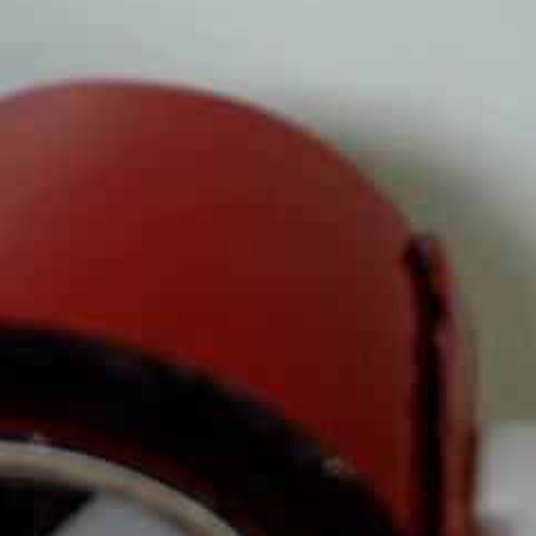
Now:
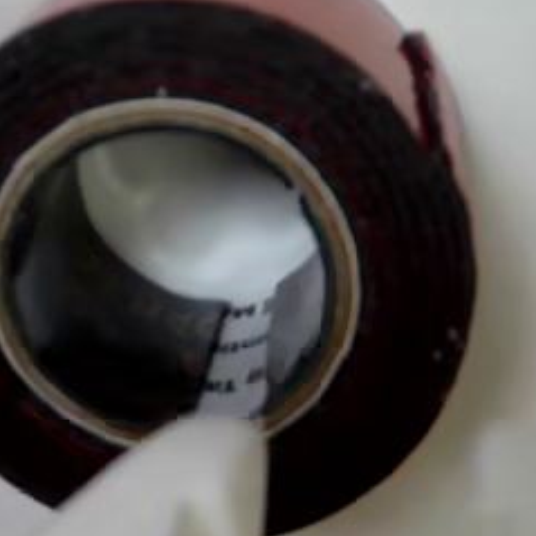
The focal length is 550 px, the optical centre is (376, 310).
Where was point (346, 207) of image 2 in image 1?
moved
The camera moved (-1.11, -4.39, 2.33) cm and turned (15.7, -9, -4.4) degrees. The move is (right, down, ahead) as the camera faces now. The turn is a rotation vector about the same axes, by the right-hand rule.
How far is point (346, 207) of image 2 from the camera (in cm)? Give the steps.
In image 1: it moved, so can't triangulate
Depth by eye ≈ 10.3 cm
